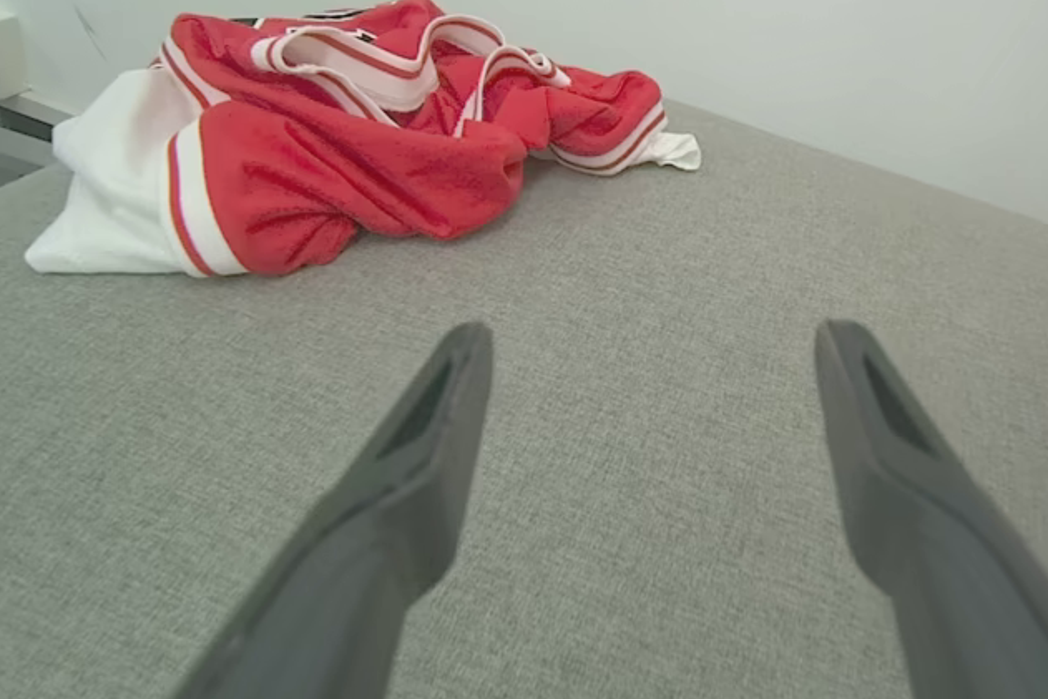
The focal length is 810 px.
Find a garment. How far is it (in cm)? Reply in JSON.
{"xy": [306, 130], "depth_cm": 29.2}
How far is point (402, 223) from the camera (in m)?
0.307
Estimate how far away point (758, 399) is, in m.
0.277
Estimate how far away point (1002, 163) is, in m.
0.632
